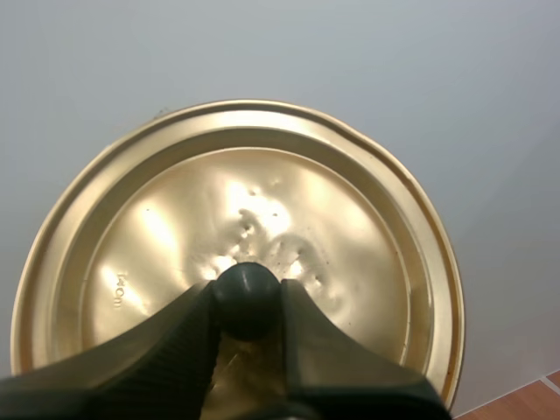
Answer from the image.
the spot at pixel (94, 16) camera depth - 27.6 centimetres
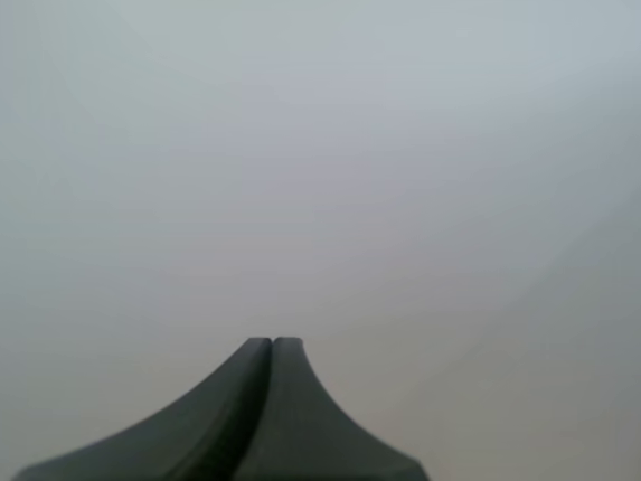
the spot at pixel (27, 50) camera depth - 46.3 centimetres
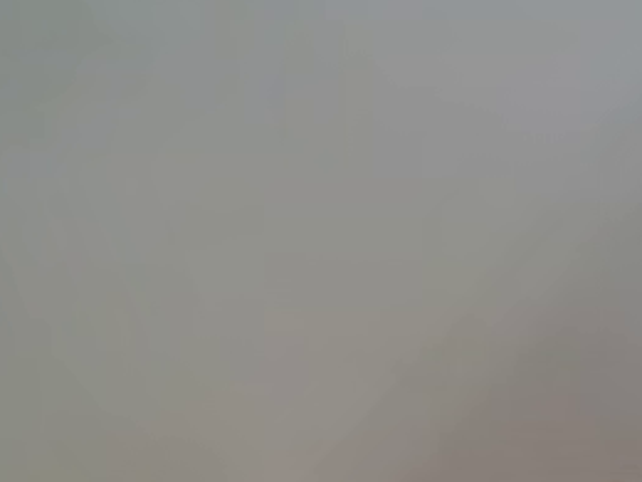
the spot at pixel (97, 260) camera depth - 40.7 centimetres
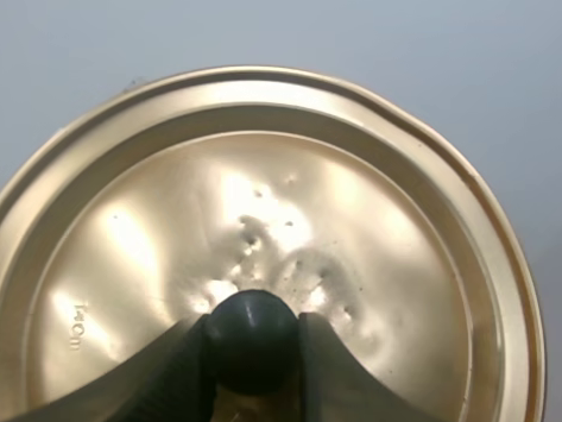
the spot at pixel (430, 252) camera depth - 15.5 centimetres
